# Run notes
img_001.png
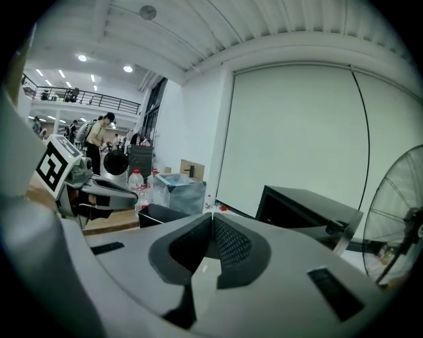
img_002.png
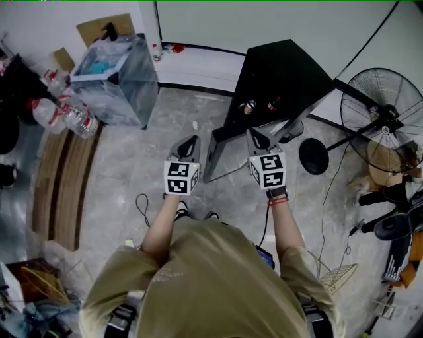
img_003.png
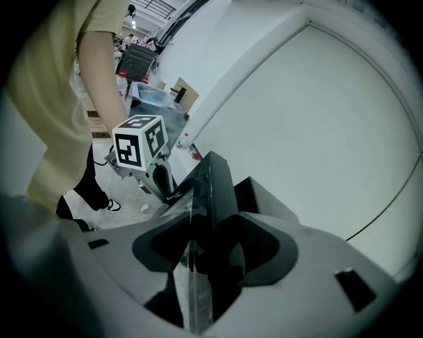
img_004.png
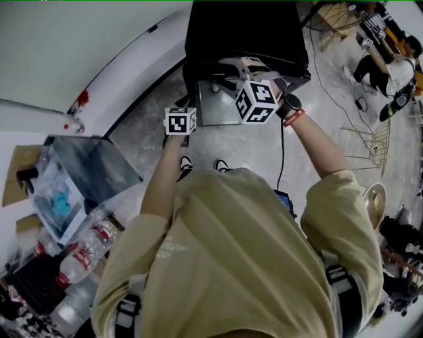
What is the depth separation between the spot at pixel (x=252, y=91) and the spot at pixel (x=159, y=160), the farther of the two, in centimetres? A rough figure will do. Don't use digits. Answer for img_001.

One hundred thirty-four centimetres

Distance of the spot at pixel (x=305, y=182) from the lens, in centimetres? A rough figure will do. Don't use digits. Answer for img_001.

Eighty centimetres

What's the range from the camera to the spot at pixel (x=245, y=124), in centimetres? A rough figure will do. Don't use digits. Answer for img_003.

Eighty-four centimetres

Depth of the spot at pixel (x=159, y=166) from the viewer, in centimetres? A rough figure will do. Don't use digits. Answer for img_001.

Two hundred forty-nine centimetres

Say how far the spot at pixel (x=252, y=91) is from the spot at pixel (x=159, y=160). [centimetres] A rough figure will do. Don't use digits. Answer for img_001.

Two hundred fifty-nine centimetres

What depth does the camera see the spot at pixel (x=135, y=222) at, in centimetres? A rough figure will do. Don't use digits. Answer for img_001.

One hundred eleven centimetres

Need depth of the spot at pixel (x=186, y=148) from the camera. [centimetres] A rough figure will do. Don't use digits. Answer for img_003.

One hundred twenty-five centimetres

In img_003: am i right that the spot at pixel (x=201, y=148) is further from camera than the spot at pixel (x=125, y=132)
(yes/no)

Yes

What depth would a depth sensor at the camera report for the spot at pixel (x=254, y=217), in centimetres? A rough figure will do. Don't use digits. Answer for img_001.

One hundred thirteen centimetres

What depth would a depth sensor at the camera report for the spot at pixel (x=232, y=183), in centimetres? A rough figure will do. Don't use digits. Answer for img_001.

One hundred thirty-five centimetres

